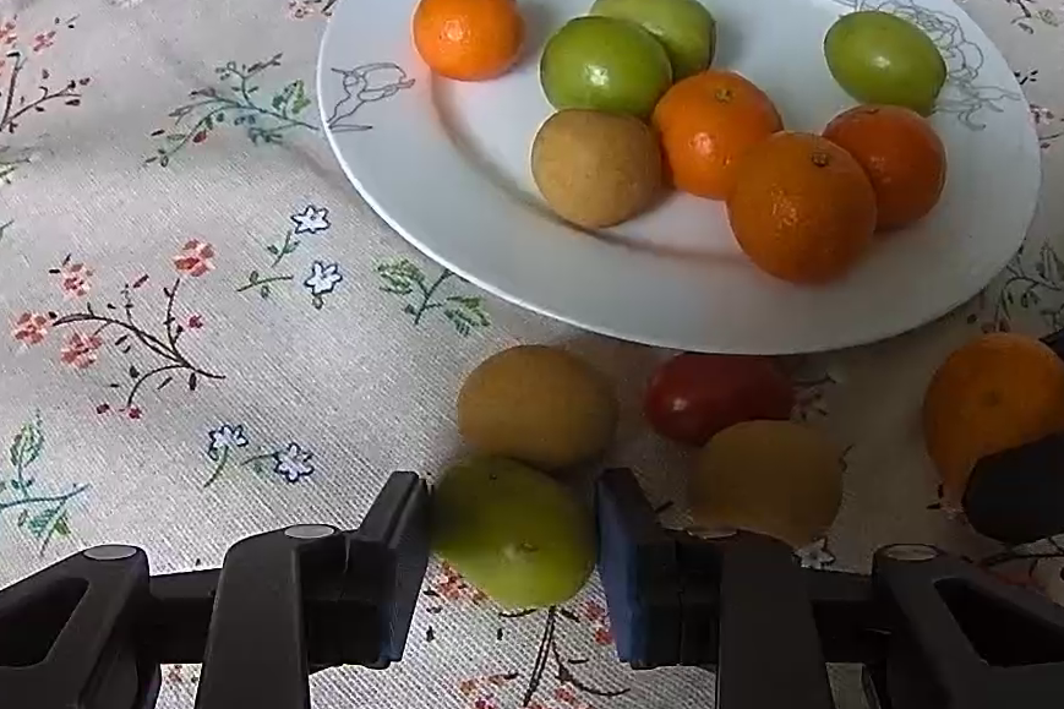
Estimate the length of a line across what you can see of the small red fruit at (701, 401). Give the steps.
True size: about 3.1 cm
Opposite edges: (644, 401), (794, 401)
Size in the image = 794 - 644 = 150 px
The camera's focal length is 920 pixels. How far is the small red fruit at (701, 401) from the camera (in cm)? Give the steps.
Depth = focal length * true size / size in the image = 920 * 3.1 / 150 = 19.0 cm
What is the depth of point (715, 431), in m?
0.173
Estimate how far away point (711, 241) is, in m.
0.210
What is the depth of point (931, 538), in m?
0.166
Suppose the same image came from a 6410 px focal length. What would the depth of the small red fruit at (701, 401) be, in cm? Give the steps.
Depth = focal length * true size / size in the image = 6410 * 3.1 / 150 = 132.5 cm
